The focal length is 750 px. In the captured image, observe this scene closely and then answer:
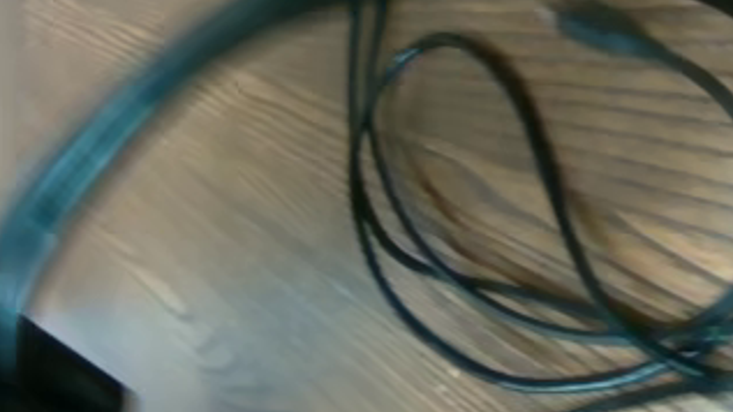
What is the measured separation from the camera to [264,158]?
404 millimetres

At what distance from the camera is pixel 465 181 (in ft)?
0.92

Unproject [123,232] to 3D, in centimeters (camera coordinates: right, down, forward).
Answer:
(-17.9, 2.0, 58.7)

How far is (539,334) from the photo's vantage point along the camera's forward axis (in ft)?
0.82

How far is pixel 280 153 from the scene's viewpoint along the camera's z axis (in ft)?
1.28

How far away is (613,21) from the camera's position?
22.2 centimetres

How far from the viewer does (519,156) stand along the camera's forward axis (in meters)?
0.26

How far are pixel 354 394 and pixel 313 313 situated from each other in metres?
0.05

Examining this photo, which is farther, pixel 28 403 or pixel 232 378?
pixel 232 378

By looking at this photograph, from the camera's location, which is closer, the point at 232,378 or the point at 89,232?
the point at 232,378

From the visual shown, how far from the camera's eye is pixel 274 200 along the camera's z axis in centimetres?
39.7

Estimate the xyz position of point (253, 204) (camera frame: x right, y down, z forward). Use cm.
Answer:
(-6.0, -0.1, 41.6)

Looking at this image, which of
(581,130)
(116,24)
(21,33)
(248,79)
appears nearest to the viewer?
(581,130)

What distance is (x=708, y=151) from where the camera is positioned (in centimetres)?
19.8

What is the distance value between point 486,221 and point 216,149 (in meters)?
0.23

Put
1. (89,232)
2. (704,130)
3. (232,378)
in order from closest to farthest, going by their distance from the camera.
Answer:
(704,130) → (232,378) → (89,232)

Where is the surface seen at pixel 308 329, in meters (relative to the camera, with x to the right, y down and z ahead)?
(-0.027, 0.061, 0.374)

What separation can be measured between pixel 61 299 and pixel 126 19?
29.8cm

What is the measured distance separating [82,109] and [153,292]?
20.5 cm

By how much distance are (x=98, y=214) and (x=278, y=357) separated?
294 mm

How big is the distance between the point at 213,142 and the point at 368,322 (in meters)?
0.17

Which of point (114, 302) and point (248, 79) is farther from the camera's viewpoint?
point (114, 302)

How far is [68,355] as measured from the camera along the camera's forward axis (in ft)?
0.42
